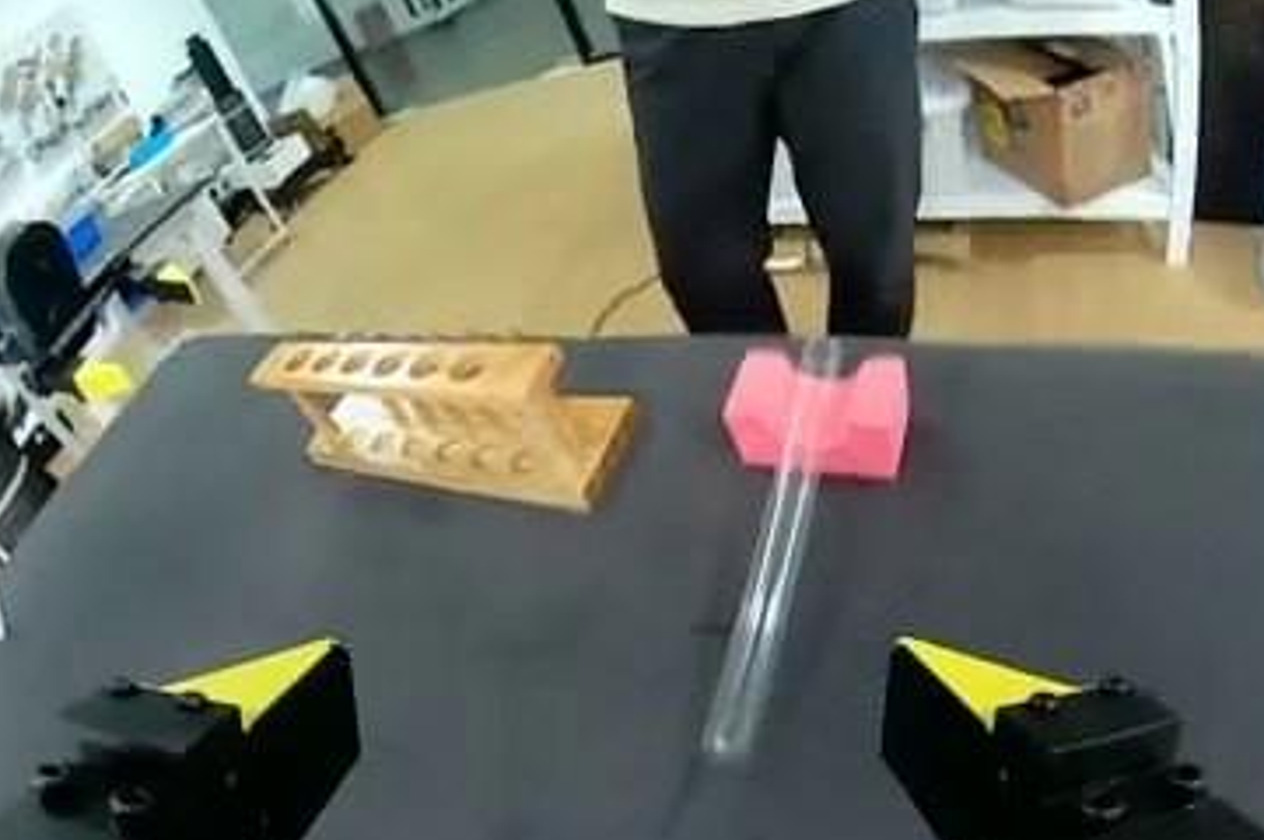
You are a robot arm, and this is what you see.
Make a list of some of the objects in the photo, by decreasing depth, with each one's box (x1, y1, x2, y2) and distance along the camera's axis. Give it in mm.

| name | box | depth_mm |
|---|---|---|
| cardboard box | [91, 116, 147, 175] | 3643 |
| white metal shelf | [770, 150, 1173, 228] | 1419 |
| white plastic bin | [921, 60, 973, 200] | 1342 |
| cardboard box | [945, 42, 1155, 206] | 1180 |
| white metal shelf | [921, 0, 1173, 42] | 1147 |
| wooden test tube rack | [252, 340, 637, 511] | 392 |
| pink foam block | [725, 350, 910, 480] | 319 |

